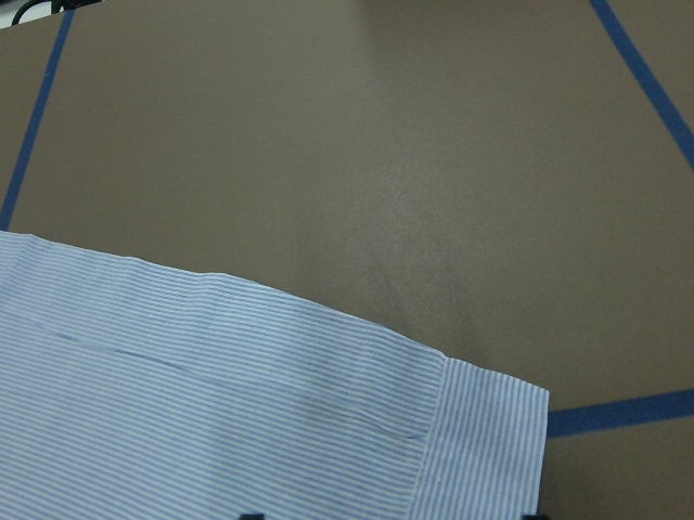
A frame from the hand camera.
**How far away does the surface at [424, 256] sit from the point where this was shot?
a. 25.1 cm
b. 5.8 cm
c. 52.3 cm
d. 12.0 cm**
a

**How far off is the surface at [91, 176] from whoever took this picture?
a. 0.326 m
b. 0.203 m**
a

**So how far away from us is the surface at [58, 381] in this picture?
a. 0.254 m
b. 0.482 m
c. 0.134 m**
a

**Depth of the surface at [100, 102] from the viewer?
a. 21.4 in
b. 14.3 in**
b

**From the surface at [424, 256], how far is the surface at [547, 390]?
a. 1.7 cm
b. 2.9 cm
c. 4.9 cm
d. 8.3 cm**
d

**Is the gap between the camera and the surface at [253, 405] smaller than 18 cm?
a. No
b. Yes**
a

